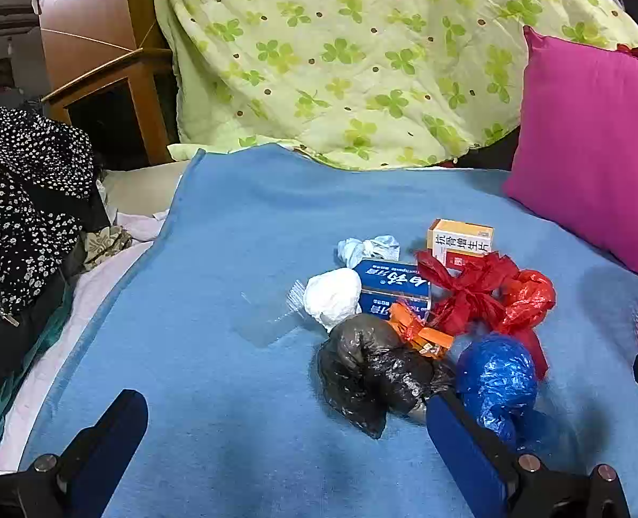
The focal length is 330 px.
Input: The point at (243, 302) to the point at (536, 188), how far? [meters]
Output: 0.552
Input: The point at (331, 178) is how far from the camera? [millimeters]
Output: 704
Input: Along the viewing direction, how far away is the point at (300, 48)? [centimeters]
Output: 87.8
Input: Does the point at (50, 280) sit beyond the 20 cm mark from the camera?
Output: Yes
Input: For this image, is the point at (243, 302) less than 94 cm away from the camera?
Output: Yes
